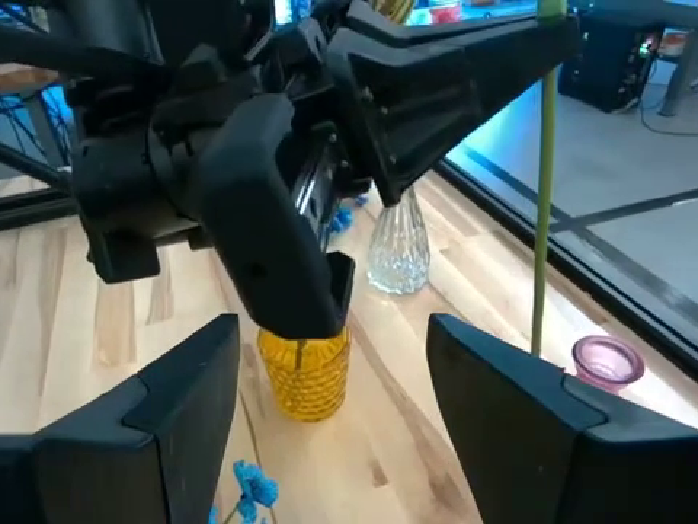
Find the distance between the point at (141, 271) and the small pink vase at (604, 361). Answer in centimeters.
approx. 27.3 centimeters
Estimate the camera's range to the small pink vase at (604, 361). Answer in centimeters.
approx. 30.2 centimeters
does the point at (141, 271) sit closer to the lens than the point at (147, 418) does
no
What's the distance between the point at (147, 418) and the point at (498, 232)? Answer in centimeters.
approx. 58.0 centimeters
